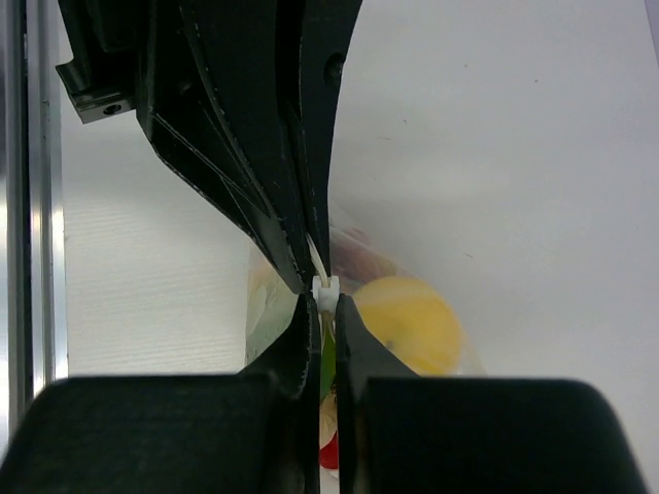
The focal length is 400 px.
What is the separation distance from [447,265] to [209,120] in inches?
13.31

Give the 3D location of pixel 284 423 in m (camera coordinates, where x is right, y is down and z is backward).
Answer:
(-0.006, 0.020, -0.046)

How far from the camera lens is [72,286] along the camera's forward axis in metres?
0.354

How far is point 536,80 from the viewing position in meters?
0.476

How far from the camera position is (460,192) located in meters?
0.437

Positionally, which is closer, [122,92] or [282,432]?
[282,432]

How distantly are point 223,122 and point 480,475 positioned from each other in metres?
0.096

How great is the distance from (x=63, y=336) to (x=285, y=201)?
32.4cm

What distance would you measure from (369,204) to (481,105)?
0.182 metres

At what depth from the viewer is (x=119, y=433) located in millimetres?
31

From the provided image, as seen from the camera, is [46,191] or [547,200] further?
[547,200]

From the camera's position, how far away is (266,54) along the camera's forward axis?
0.313ft

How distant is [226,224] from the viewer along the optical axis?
385mm

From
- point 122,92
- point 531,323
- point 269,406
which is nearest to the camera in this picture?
point 269,406

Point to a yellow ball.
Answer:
[407, 324]

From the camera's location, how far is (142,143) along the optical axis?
0.381 m

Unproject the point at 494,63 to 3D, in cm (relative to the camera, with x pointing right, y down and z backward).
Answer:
(18.9, -22.0, -46.8)

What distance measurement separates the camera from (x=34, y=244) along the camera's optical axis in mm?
353
